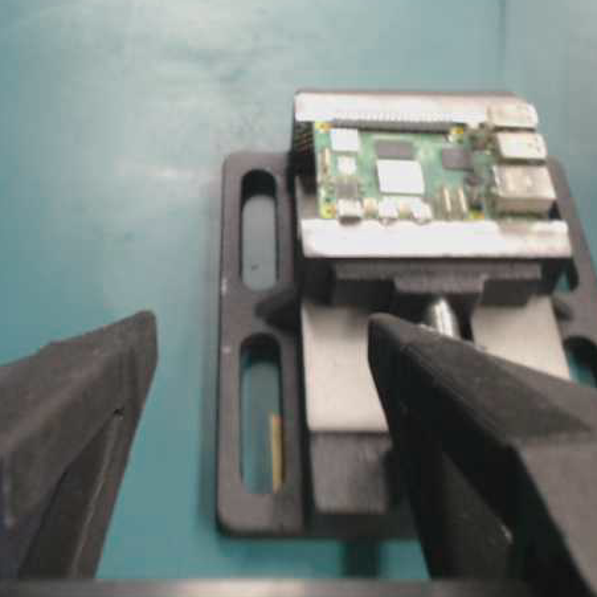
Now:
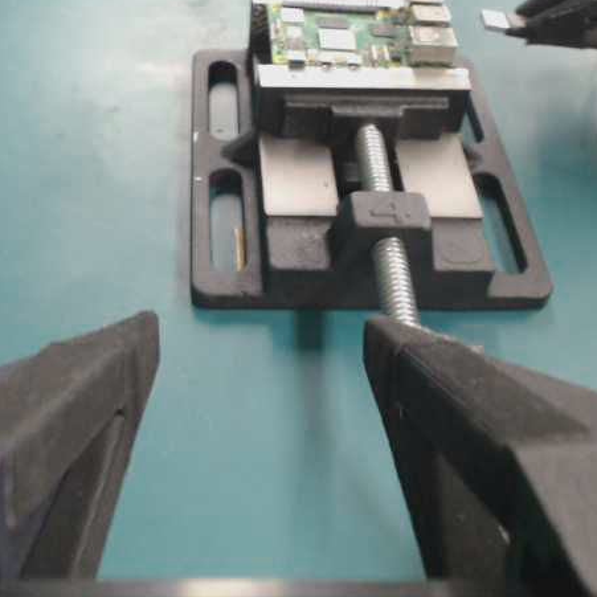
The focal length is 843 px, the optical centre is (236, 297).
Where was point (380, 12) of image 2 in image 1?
[455, 130]
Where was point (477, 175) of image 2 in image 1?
[569, 340]
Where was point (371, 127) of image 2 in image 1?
[442, 307]
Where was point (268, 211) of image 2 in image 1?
[311, 422]
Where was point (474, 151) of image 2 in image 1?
[567, 306]
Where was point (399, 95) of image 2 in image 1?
[478, 264]
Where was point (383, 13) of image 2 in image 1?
[458, 132]
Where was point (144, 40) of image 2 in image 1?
[166, 132]
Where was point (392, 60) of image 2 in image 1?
[470, 209]
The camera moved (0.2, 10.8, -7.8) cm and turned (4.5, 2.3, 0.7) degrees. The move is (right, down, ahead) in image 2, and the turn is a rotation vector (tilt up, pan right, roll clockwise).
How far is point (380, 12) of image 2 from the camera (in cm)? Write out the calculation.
Same point in image 1: (455, 130)
Lens distortion: small
Without the rotation = (455, 130) rotated by (-4.5, -2.3, -0.7) degrees = (415, 197)
Parallax in y = 197 − 12 = 185 px
Pixels from centre = 197 − 297 = -100 px
Depth = (focal length × move down − pixels from centre × move ahead) ÷ parallax = (843 × 10.8 − (-100) × (-7.8)) ÷ 185 = (9104.4 − 780) ÷ 185 = 8324.4 ÷ 185 = 45.0 cm
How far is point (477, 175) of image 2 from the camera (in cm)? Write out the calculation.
Same point in image 1: (569, 340)
Lens distortion: small
Without the rotation = (569, 340) rotated by (-4.5, -2.3, -0.7) degrees = (533, 402)
Parallax in y = 402 − 175 = 227 px
Pixels from centre = 402 − 297 = 105 px
Depth = (focal length × move down − pixels from centre × move ahead) ÷ parallax = (843 × 10.8 − 105 × (-7.8)) ÷ 227 = (9104.4 − (-819)) ÷ 227 = 9923.4 ÷ 227 = 43.7 cm
